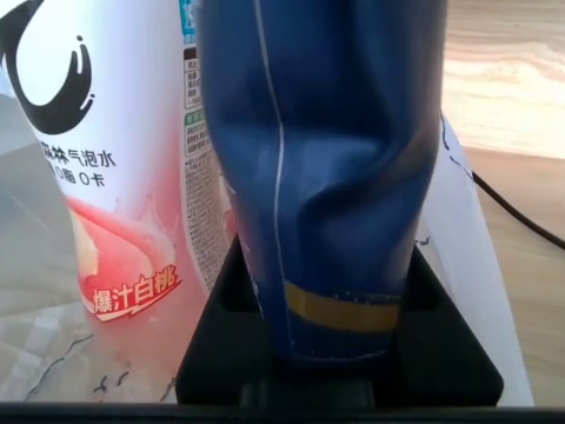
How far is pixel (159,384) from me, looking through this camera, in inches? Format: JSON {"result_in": 6.3}
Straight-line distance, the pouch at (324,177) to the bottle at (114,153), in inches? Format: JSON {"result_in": 3.2}
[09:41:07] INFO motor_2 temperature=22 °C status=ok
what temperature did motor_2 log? 22 °c
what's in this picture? a shiny dark blue package is right up close at a black gripper, with a white and pink drink bottle beside it.
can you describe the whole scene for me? a glossy, creased blue package fills the middle of the view, right at a black gripper. to its left is a white and pink bottle with chinese writing and a peach picture on it. behind them there's some pale sheet material with dark squiggly marks, a light wood surface and a thin black cable.
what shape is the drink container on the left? roughly cylindrical
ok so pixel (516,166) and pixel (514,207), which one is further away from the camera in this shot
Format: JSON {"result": "pixel (516,166)"}
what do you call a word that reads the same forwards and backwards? it's called a palindrome.
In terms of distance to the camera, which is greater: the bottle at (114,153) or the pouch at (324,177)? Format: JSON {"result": "bottle"}
